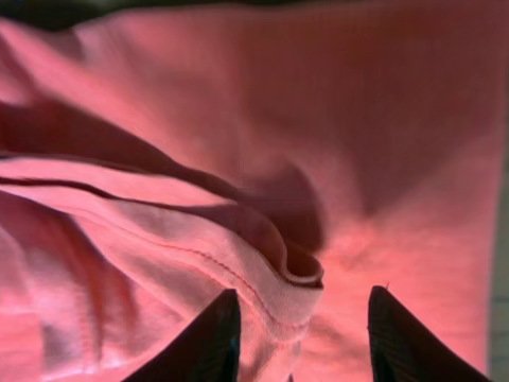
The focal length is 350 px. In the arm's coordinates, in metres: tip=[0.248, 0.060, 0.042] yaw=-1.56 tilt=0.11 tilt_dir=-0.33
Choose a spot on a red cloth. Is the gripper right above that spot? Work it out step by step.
Red cloth: pixel (218, 148)
Where the gripper would land: (298, 227)
Error right in the picture ≈ -0.032 m
Error up in the picture ≈ 0.034 m
Picture right, in the arm's axes = (cos(yaw), sin(yaw)) = (cos(-1.56), sin(-1.56)) = (0.011, -1.000)
Picture up, in the arm's axes = (-sin(yaw), cos(yaw)) = (1.000, 0.011)
Move = error right × picture right + error up × picture up = -0.032 × (0.011, -1.000) + 0.034 × (1.000, 0.011) = (0.034, 0.032) m
New position = tip + move = (0.248, 0.060) + (0.034, 0.032) = (0.282, 0.092) m
Length of the move = √(0.034² + 0.032²) = 0.047 m
Lined up (within 0.02 m)? 0.047 ≥ 0.02, so no
